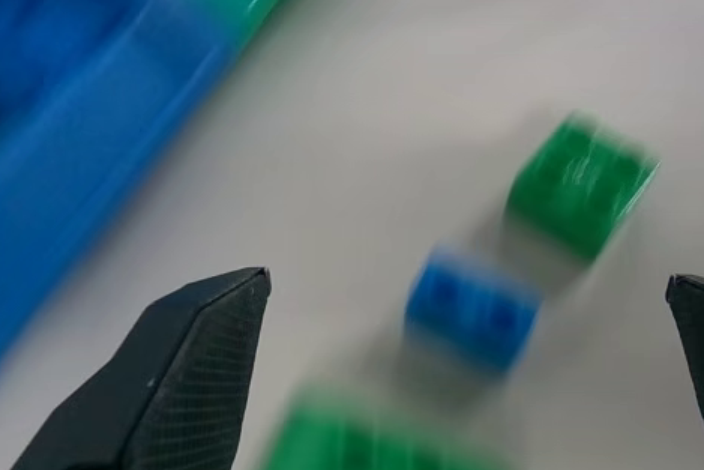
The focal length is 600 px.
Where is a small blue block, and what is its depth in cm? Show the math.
Position in the image: (482, 313)
Opposite edges: (418, 279), (525, 340)
Span in the image = √((525 − 418)² + (340 − 279)²) = 123 px
Real span ≈ 3.3 cm
Distance from the camera = focal length × real span ÷ span in the image = 600 × 3.3 ÷ 123 = 16.1 cm
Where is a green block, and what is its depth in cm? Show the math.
Position in the image: (575, 191)
Opposite edges: (535, 156), (628, 213)
Span in the image = √((628 − 535)² + (213 − 156)²) = 109 px
Real span ≈ 3.3 cm
Distance from the camera = focal length × real span ÷ span in the image = 600 × 3.3 ÷ 109 = 18.2 cm
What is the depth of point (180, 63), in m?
0.17
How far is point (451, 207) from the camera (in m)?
0.18
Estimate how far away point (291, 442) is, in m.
0.14
